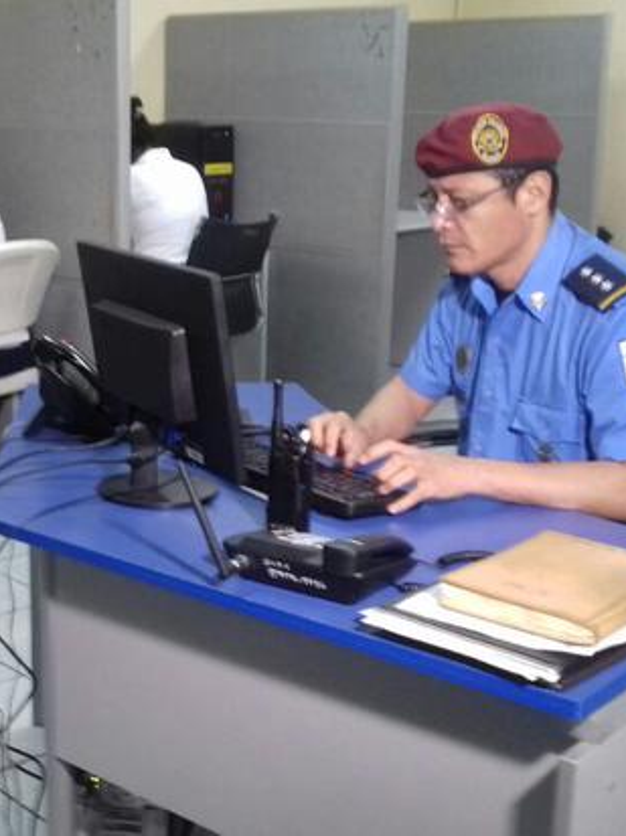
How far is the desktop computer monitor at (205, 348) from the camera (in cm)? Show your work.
Endpoints: (76, 242), (243, 465)
Actual size ≈ 34.9 cm
Apparent size = √((243 − 76)² + (465 − 242)²) = 279 px
Focal length ≈ 1290 px
Depth = focal length × actual size / apparent size = 1290 × 34.9 / 279 = 161.4 cm
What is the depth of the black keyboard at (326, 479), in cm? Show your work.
Endpoints: (243, 458), (386, 505)
Actual size ≈ 20.8 cm
Apparent size = √((386 − 243)² + (505 − 458)²) = 151 px
Depth = focal length × actual size / apparent size = 1290 × 20.8 / 151 = 177.7 cm
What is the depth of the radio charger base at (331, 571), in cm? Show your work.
Endpoints: (226, 555), (415, 563)
Actual size ≈ 22.0 cm
Apparent size = √((415 − 226)² + (563 − 555)²) = 189 px
Depth = focal length × actual size / apparent size = 1290 × 22.0 / 189 = 150.2 cm
